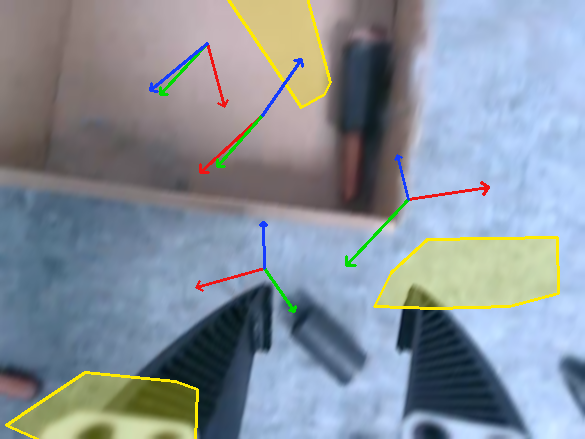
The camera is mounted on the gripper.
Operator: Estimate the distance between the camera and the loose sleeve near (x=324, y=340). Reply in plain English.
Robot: In camera coordinates, the loose sleeve near (x=324, y=340) has a depth of 176 millimetres.
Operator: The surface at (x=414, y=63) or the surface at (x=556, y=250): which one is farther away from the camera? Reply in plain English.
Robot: In terms of distance to the camera, between the surface at (x=414, y=63) and the surface at (x=556, y=250) the larger belongs to the surface at (x=556, y=250).
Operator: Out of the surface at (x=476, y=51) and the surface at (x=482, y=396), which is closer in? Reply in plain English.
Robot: In the depth comparison of the surface at (x=476, y=51) and the surface at (x=482, y=396), the closer one is the surface at (x=482, y=396).
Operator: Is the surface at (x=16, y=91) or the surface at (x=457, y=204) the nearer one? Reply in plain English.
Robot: Of the surface at (x=16, y=91) and the surface at (x=457, y=204), the one in front from the camera's view is the surface at (x=16, y=91).
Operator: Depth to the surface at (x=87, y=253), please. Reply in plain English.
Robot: The range from the camera to the surface at (x=87, y=253) is 192 millimetres.
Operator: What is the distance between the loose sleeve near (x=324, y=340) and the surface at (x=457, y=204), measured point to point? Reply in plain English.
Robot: Between the loose sleeve near (x=324, y=340) and the surface at (x=457, y=204), the distance is 87 millimetres.
